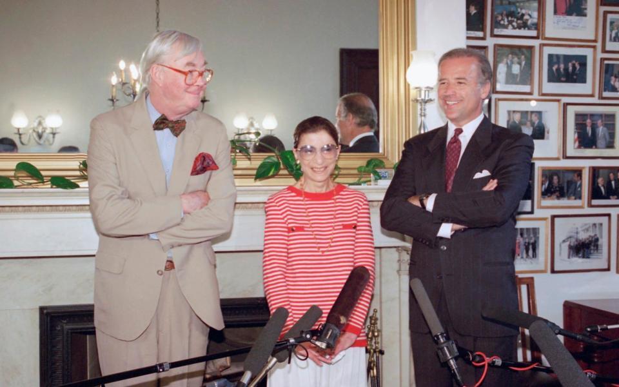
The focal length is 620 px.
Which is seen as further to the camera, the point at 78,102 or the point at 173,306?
the point at 78,102

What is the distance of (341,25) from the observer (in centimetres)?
351

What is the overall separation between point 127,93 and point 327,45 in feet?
3.67

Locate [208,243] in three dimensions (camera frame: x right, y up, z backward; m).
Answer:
(-0.40, -0.20, -2.46)

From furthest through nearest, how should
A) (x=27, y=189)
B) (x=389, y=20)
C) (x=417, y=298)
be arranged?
(x=389, y=20) → (x=27, y=189) → (x=417, y=298)

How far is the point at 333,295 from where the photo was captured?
2.30 m

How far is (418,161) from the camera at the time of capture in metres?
2.60

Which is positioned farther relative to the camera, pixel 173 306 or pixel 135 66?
pixel 135 66

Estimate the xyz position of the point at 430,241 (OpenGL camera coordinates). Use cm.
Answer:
(47, -19, -242)

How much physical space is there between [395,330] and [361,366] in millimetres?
1213

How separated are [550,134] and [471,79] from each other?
1811mm

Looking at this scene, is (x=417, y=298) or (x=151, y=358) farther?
(x=151, y=358)

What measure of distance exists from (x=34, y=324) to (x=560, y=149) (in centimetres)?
330

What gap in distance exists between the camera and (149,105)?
237 centimetres

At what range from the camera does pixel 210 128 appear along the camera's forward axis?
7.97 feet

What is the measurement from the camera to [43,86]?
319cm

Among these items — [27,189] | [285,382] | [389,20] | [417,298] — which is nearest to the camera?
[417,298]

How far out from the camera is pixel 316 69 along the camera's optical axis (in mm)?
3451

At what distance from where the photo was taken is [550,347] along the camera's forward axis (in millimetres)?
1028

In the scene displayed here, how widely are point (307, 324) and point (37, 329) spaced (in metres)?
2.46

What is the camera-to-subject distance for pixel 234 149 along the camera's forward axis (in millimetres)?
3293

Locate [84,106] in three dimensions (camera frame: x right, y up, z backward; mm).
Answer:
(-1162, 447, -3219)

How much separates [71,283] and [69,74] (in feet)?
3.54
